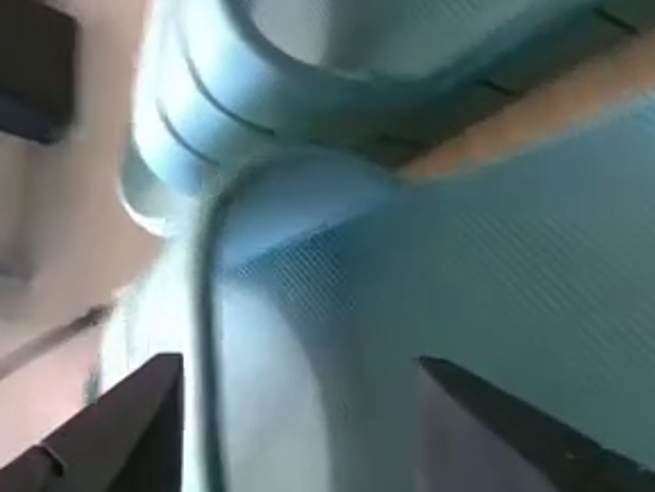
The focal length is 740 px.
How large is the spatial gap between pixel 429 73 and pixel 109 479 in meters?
0.12

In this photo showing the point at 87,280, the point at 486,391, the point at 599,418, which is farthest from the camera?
the point at 87,280

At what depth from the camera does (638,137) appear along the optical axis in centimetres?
14.6

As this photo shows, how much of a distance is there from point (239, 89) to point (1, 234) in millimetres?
3561

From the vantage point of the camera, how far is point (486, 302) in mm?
158

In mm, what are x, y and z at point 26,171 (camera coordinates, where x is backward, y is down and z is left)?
(-3447, -366, 1475)

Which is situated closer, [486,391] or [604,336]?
[486,391]

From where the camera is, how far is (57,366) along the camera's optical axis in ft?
9.04

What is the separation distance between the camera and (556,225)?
6.03 inches

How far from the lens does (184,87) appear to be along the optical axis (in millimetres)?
170

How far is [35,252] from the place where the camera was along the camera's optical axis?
317.0cm

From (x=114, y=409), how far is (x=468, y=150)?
0.12m

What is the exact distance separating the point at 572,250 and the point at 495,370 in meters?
0.03

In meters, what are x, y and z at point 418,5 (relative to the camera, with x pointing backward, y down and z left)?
(-0.160, -0.051, -0.019)

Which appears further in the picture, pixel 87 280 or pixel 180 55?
pixel 87 280

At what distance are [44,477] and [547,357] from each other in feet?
0.35

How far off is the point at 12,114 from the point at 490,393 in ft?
10.88

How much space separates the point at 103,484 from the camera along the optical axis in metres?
0.06

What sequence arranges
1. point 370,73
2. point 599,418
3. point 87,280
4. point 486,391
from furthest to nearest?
point 87,280
point 370,73
point 599,418
point 486,391

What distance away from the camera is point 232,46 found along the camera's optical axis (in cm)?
15.1

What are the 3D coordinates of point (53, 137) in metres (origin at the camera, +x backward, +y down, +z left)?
(-3.206, -0.492, 1.242)

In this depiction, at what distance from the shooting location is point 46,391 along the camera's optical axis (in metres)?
2.78
